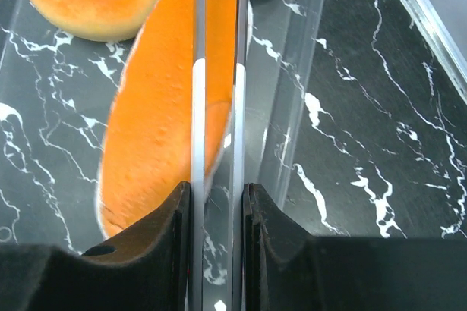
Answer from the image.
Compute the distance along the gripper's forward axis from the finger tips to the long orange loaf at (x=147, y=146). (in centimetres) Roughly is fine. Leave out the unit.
5

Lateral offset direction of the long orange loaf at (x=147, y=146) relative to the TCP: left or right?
left

